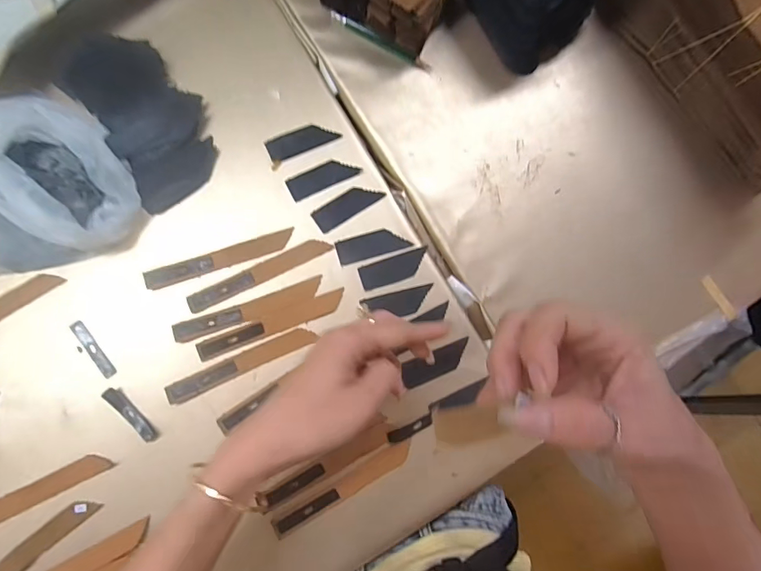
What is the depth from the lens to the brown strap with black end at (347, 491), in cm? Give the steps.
Edges: (274, 530), (410, 446)
Physical span across the line of sight ≈ 13.2 cm
Apparent span = √((410 − 274)² + (530 − 446)²) = 160 px
Focal length ≈ 440 px
Depth = focal length × physical span / apparent span = 440 × 13.2 / 160 = 36.3 cm
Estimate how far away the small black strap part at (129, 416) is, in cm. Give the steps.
Edges: (107, 389), (156, 439)
Physical span across the line of sight ≈ 5.7 cm
Apparent span = √((156 − 107)² + (439 − 389)²) = 70 px
Depth = focal length × physical span / apparent span = 440 × 5.7 / 70 = 35.8 cm
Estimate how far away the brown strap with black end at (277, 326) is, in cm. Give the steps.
Edges: (198, 354), (342, 298)
Physical span across the line of sight ≈ 13.2 cm
Apparent span = √((342 − 198)² + (354 − 298)²) = 155 px
Depth = focal length × physical span / apparent span = 440 × 13.2 / 155 = 37.5 cm
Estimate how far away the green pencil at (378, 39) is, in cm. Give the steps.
Edges: (330, 12), (429, 70)
Physical span across the line of sight ≈ 10.7 cm
Apparent span = √((429 − 330)² + (70 − 12)²) = 115 px
Depth = focal length × physical span / apparent span = 440 × 10.7 / 115 = 40.9 cm
